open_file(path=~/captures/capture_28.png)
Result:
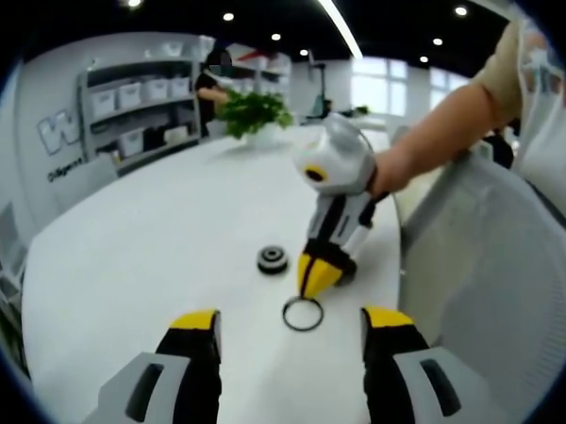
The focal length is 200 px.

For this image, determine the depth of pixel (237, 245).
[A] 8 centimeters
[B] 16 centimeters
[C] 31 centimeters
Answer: [C]
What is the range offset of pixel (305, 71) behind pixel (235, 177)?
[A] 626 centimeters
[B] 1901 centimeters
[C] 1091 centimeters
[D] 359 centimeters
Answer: [D]
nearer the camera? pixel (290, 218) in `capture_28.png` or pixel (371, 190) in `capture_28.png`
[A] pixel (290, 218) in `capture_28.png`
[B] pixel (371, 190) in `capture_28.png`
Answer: [B]
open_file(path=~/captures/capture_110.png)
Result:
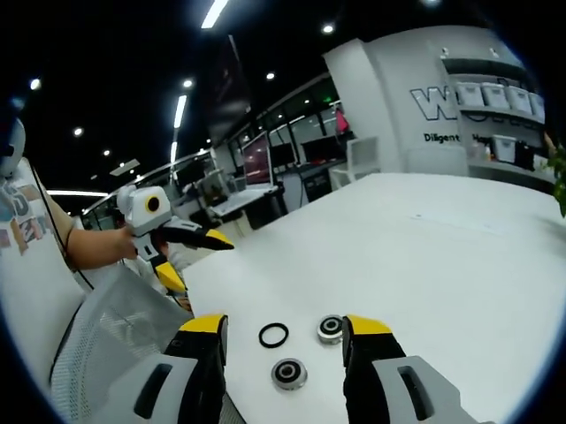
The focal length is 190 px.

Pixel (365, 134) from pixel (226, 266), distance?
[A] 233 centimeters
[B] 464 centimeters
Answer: [A]
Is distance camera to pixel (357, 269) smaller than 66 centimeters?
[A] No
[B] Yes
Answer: [B]
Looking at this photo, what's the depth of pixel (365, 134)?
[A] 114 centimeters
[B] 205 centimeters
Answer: [B]
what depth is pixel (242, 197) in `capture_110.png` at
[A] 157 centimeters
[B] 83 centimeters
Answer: [B]
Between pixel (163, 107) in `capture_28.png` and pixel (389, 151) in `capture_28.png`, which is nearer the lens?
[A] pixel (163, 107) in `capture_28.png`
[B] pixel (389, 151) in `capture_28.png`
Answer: [B]
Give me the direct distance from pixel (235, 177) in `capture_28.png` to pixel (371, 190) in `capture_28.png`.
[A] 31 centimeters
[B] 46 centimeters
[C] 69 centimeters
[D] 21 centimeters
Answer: [B]
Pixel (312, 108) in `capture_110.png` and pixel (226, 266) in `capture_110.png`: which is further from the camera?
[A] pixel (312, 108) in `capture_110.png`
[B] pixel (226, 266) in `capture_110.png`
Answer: [A]
